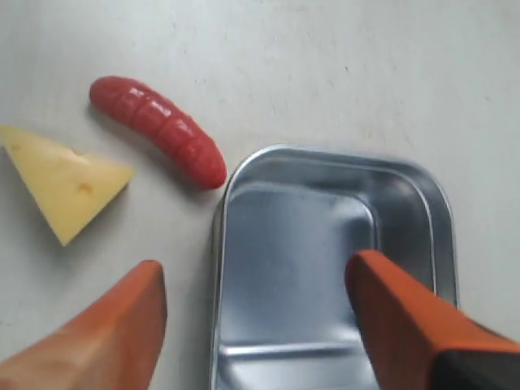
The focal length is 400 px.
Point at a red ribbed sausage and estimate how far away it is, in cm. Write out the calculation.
Pixel: (158, 130)
Edge pixels: (151, 142), (177, 108)
Size in pixels = √((177 − 151)² + (142 − 108)²) = 43 px
Real size ≈ 2.5 cm
Depth = focal length × real size / size in pixels = 400 × 2.5 / 43 = 23.3 cm
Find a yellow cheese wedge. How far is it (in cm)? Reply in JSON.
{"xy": [60, 178], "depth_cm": 20.2}
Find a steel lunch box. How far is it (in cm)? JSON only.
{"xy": [303, 236], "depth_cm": 27.9}
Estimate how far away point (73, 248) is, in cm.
23.0
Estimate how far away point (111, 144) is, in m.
0.247
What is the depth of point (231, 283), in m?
0.256
